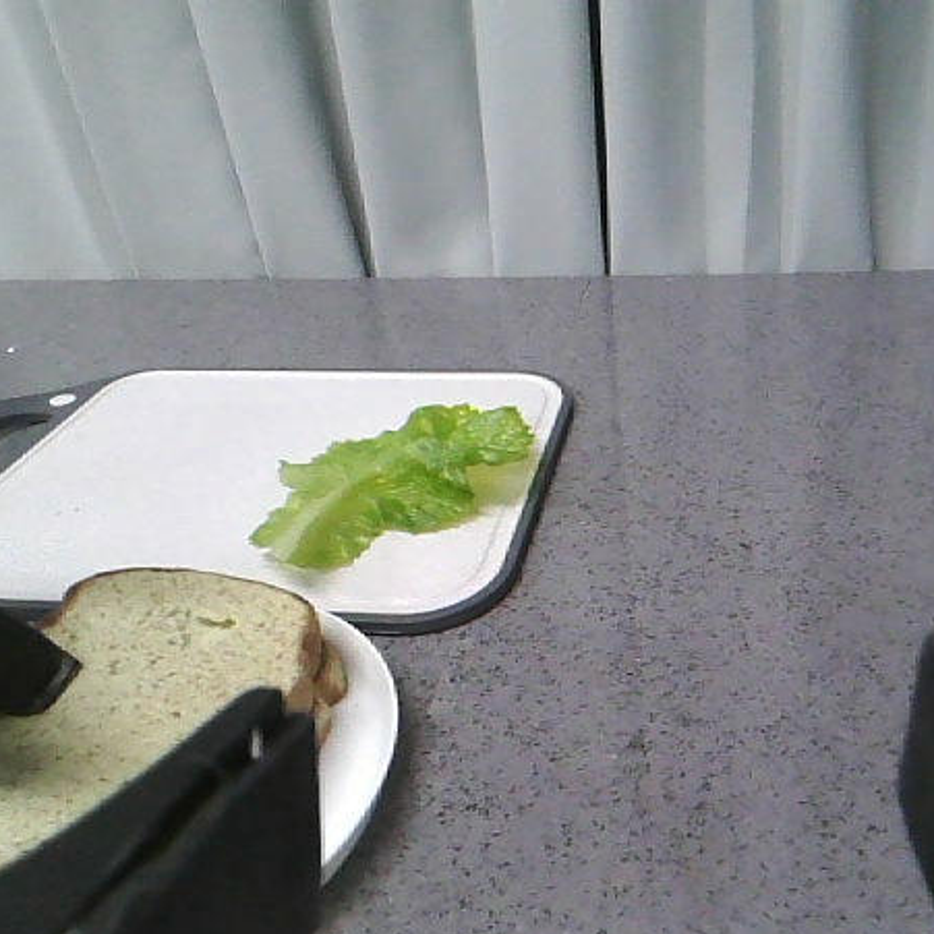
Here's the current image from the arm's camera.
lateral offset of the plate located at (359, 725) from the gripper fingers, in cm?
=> left by 8.7 cm
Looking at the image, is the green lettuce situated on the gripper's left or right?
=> left
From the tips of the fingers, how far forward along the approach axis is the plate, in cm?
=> 21.8 cm
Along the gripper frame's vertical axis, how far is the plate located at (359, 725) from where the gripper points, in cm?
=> down by 14.6 cm
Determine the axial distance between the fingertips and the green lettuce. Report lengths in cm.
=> 37.8 cm
